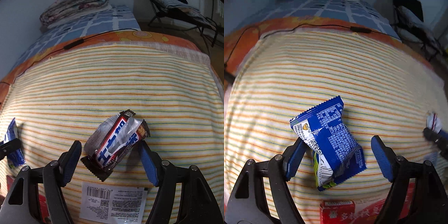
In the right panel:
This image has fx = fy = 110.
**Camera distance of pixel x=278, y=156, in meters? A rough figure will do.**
Pixel x=278, y=156 sits about 0.07 m away.

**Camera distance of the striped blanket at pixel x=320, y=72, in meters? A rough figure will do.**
The striped blanket at pixel x=320, y=72 sits about 0.14 m away.

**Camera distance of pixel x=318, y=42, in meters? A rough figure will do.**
Pixel x=318, y=42 sits about 0.16 m away.

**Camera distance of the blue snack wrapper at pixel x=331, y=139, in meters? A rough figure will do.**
The blue snack wrapper at pixel x=331, y=139 sits about 0.09 m away.

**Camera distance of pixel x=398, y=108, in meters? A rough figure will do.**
Pixel x=398, y=108 sits about 0.15 m away.

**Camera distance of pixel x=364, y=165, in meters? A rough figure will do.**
Pixel x=364, y=165 sits about 0.11 m away.

